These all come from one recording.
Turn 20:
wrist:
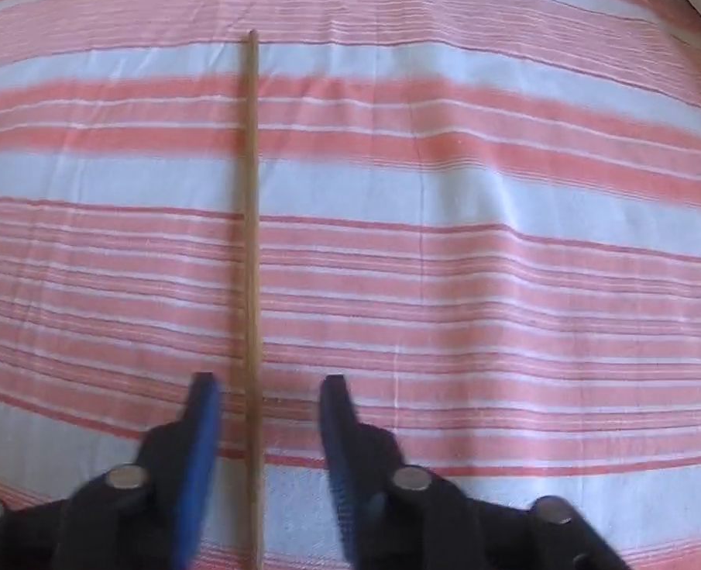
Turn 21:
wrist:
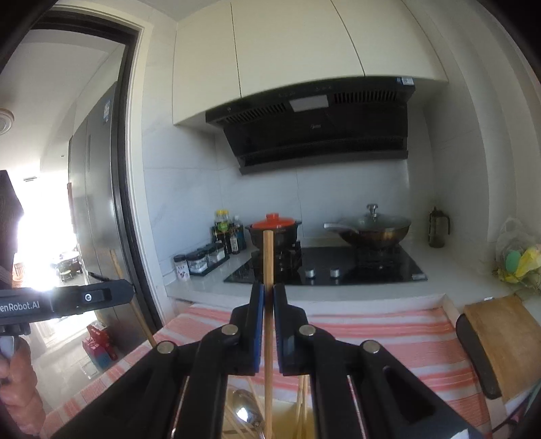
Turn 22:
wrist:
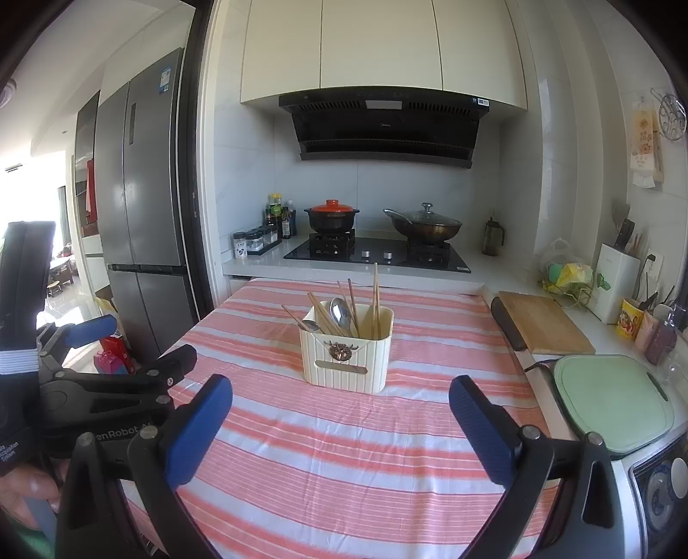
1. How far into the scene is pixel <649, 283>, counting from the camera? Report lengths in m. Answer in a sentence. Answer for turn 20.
The camera is 0.157 m from pixel <649, 283>.
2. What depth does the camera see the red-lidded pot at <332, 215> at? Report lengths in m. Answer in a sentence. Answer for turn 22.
It's roughly 1.091 m from the lens.
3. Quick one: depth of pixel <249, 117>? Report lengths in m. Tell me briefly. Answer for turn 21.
Approximately 0.821 m.
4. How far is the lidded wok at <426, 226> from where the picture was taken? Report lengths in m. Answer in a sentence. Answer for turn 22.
I'd estimate 0.965 m.
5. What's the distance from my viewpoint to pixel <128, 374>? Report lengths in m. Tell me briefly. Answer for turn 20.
About 0.133 m.
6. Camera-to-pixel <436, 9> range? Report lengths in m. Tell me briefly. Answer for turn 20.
Estimated at 0.232 m.
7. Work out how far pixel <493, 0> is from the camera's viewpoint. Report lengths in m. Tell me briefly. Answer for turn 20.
Roughly 0.241 m from the viewpoint.
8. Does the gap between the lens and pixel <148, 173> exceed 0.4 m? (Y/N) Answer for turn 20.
N.
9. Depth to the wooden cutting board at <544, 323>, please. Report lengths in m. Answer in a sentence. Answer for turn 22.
The camera is 0.537 m from the wooden cutting board at <544, 323>.
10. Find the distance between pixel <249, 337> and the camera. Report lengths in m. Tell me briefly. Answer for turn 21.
0.075 m, roughly.
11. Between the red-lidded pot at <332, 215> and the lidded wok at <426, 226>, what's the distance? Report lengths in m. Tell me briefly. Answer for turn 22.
~0.395 m
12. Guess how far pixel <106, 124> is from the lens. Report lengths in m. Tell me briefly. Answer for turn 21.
Maybe 0.680 m.
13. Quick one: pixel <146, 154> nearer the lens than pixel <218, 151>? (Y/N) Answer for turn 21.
Y.
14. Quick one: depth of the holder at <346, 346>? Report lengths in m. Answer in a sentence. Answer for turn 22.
The depth is 0.436 m.
